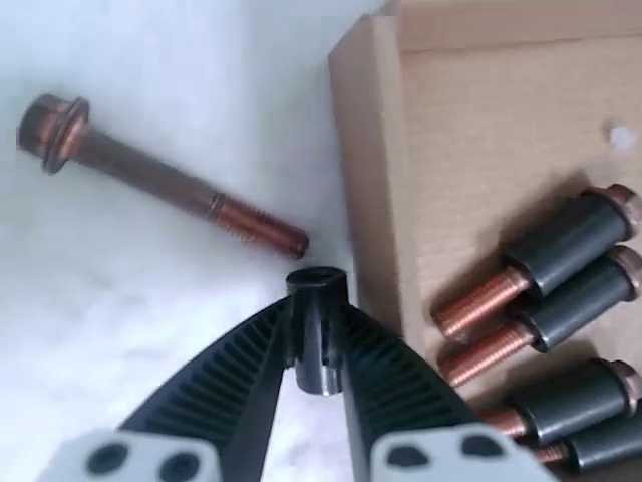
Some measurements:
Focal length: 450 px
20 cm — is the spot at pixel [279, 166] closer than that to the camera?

yep

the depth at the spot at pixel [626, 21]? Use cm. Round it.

14 cm

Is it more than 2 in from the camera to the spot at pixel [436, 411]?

yep

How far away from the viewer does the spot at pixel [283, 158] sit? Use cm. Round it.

13 cm

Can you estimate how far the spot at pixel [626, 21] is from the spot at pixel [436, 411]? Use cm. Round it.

14 cm

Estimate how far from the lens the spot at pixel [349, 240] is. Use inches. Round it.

6 in

